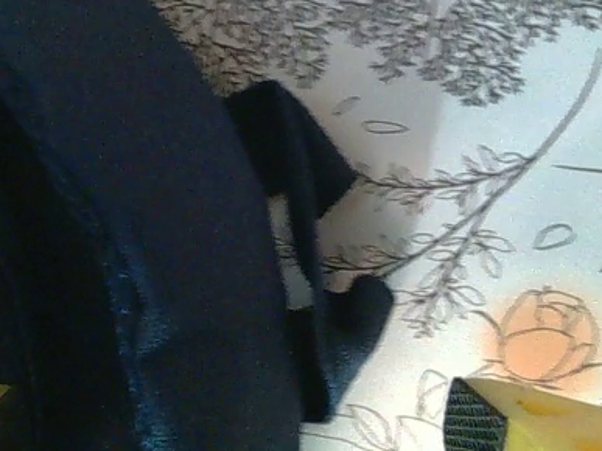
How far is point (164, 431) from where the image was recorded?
3.29 inches

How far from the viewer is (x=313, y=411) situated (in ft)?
0.415

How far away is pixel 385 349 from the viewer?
13.6 centimetres

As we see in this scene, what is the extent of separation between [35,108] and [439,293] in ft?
0.288

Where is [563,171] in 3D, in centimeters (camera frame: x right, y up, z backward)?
(4.9, 1.0, -12.0)

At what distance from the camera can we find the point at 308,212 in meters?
0.129

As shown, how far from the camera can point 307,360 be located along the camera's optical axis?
122mm

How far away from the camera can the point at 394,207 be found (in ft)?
0.432

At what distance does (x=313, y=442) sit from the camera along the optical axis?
0.144 meters

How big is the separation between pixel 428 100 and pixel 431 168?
0.014 meters

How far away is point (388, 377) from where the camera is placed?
0.136 metres

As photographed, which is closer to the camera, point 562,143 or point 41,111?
point 41,111

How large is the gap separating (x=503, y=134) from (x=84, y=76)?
0.080 meters

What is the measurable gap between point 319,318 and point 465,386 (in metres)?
0.036

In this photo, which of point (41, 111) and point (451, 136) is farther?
point (451, 136)

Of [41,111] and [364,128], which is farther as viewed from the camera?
[364,128]

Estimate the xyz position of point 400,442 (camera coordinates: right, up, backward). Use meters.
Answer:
(0.021, -0.046, -0.137)

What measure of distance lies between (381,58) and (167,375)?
0.263ft

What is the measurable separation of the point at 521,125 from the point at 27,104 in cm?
9.1

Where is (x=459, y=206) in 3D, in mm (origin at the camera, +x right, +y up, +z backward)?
(32, 4, -127)

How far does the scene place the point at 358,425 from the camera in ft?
0.458
